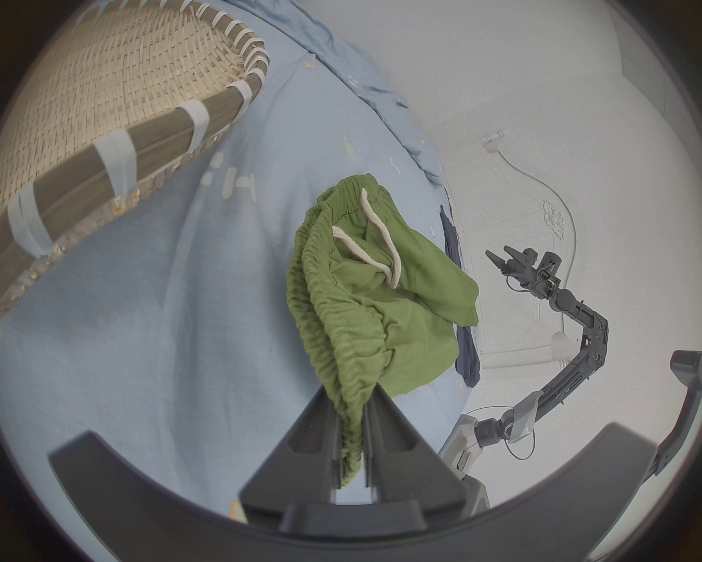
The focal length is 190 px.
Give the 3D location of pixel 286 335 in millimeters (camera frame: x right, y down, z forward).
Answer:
(-47, 40, 134)

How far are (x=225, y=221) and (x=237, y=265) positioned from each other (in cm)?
3.1

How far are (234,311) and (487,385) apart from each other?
3.585 feet

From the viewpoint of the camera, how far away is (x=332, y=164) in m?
0.224

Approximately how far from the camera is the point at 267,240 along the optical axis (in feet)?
0.449

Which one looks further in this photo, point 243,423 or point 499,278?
point 499,278

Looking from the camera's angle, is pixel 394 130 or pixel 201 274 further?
pixel 394 130

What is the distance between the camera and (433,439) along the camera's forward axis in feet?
0.954

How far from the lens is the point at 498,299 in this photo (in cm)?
80.4

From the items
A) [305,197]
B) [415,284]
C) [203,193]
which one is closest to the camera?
[203,193]

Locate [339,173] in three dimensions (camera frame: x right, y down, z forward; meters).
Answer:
(-0.015, -0.144, 0.232)

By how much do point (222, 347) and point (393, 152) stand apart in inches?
22.84

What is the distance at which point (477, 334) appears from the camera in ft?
2.765

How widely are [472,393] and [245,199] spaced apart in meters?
1.081

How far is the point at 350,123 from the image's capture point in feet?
0.991

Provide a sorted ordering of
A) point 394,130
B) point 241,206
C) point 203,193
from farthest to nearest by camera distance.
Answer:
point 394,130 → point 241,206 → point 203,193

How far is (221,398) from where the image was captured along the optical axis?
89mm

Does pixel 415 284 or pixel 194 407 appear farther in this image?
pixel 415 284

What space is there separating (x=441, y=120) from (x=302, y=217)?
1938 millimetres

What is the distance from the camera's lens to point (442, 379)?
37.0 centimetres

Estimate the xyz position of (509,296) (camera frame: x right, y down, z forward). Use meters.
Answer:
(0.786, 0.075, 0.767)

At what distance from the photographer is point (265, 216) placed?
0.139 meters

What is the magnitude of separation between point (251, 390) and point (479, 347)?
1.057 metres
